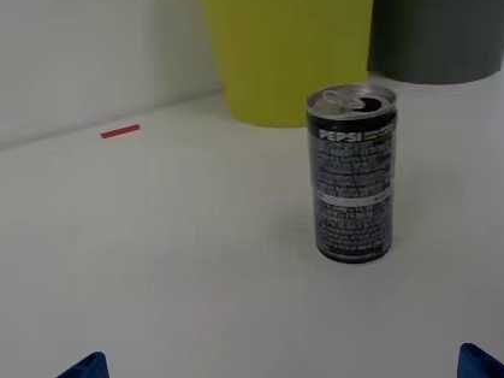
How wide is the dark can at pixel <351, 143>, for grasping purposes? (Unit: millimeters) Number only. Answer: 49
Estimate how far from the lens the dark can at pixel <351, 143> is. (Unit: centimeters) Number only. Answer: 26.0
